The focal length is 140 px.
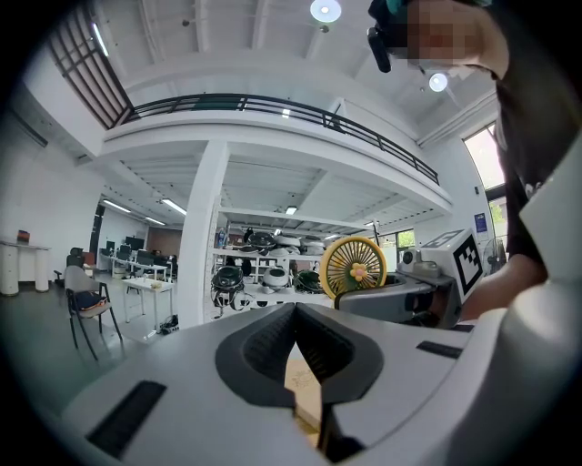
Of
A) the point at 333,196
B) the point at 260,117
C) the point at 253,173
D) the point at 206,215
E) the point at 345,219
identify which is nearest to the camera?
the point at 206,215

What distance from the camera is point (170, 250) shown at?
4.97m

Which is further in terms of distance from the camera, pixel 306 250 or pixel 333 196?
pixel 333 196

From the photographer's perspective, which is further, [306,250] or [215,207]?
[306,250]

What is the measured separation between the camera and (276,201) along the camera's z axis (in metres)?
3.43

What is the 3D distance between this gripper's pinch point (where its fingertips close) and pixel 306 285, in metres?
1.53

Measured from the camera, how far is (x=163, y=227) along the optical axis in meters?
4.96

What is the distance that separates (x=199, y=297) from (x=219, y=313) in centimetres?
78.2

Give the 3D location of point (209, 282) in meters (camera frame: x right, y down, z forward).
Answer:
(-0.793, 0.479, 1.173)

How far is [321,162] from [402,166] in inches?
62.25

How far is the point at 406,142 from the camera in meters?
3.00

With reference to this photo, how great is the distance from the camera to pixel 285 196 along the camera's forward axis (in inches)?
124.35

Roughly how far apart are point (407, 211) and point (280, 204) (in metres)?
3.89

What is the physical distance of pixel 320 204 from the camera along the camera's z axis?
3.52 meters

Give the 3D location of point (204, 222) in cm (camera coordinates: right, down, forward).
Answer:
(-80.6, -9.8, 114.1)

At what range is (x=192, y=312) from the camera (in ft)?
3.23

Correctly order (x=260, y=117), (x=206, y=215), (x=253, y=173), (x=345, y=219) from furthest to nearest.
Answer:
(x=345, y=219), (x=253, y=173), (x=260, y=117), (x=206, y=215)

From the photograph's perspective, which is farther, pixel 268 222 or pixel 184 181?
pixel 184 181

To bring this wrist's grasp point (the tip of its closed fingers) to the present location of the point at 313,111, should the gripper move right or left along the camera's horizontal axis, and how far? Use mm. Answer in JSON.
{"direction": "right", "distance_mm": 376}

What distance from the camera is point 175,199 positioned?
129.44 inches

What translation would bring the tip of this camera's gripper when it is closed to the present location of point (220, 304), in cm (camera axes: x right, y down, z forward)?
(-65.2, 59.4, 97.4)

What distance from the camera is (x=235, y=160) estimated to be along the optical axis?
198.2 centimetres

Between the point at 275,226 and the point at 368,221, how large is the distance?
365.0 centimetres

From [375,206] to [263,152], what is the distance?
3.16 metres

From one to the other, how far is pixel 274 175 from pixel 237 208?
1325mm

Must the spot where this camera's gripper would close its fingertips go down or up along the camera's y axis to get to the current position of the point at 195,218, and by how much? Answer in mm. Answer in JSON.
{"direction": "up", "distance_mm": 186}

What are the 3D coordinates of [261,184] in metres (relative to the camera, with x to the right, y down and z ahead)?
(-0.617, -1.001, 2.686)
